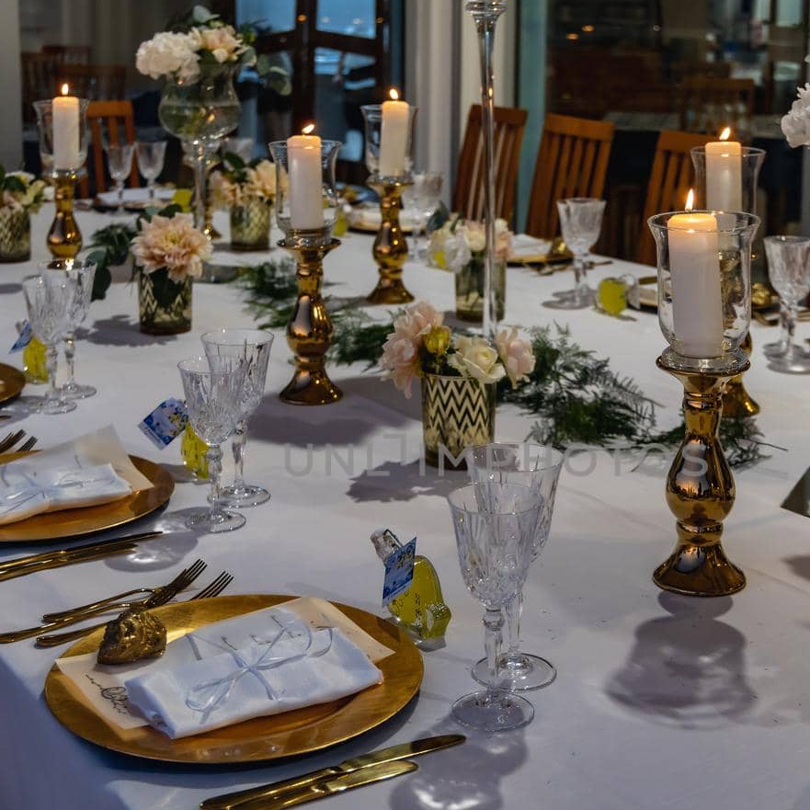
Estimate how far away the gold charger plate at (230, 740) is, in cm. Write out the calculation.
Edge pixels: (44, 681), (423, 678)
Real size ≈ 29.0 cm
Size in the image = √((423 − 44)² + (681 − 678)²) = 379 px
Focal length ≈ 1390 px
Depth = focal length × real size / size in the image = 1390 × 29.0 / 379 = 106.4 cm
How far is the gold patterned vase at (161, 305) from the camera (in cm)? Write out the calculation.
Edge pixels: (162, 268), (162, 335)
Real size ≈ 11.5 cm
Size in the image = 335 − 268 = 67 px
Depth = focal length × real size / size in the image = 1390 × 11.5 / 67 = 238.6 cm
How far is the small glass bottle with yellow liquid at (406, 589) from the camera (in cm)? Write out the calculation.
Edge pixels: (387, 529), (430, 651)
Real size ≈ 11.5 cm
Size in the image = √((430 − 387)² + (651 − 529)²) = 129 px
Depth = focal length × real size / size in the image = 1390 × 11.5 / 129 = 123.9 cm
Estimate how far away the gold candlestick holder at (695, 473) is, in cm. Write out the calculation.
Edge pixels: (700, 359), (698, 596)
Real size ≈ 23.1 cm
Size in the image = √((700 − 698)² + (596 − 359)²) = 237 px
Depth = focal length × real size / size in the image = 1390 × 23.1 / 237 = 135.5 cm
